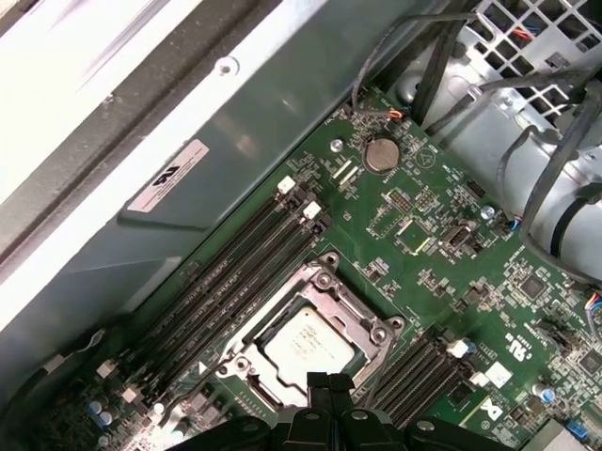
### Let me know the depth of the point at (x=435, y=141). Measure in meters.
0.243 m

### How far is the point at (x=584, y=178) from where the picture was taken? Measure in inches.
9.3 in

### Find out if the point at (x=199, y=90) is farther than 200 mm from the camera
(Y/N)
N

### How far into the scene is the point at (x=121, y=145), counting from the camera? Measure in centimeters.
7.9 cm

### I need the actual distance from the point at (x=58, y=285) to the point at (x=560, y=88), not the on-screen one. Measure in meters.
0.261 m

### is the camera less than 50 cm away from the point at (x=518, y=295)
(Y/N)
Y

